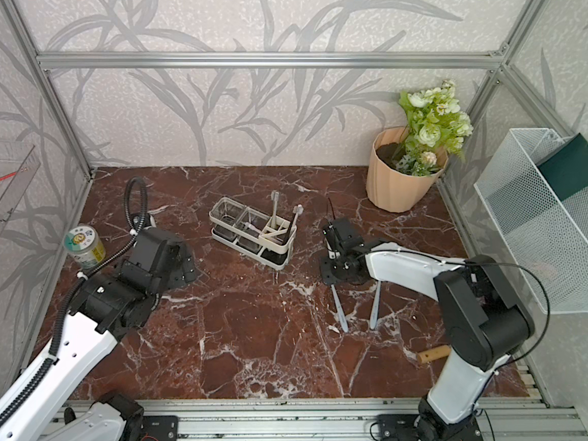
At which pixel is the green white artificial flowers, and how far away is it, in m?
(438, 130), 0.934 m
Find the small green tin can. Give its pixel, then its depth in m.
(83, 244), 0.951 m
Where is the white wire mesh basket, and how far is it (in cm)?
(577, 257), 62.8 cm
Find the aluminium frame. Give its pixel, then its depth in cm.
(511, 84), 94.8 cm
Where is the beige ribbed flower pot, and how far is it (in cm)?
(390, 188), 102.5 cm
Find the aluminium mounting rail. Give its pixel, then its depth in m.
(335, 431), 0.765 m
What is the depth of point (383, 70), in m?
1.01
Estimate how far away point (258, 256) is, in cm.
100.6
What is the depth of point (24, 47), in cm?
90.7
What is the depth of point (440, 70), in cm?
101.0
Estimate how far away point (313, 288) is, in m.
0.96
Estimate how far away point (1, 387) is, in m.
0.85
